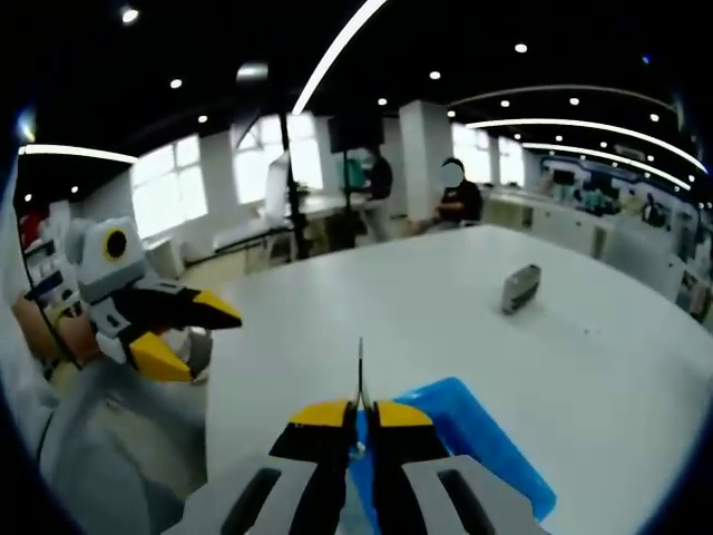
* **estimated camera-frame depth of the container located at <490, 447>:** 0.14 m
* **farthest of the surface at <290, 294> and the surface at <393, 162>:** the surface at <393, 162>
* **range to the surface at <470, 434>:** 0.17 m
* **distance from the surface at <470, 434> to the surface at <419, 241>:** 0.71 m
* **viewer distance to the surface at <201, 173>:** 2.92 m
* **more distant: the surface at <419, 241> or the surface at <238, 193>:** the surface at <238, 193>
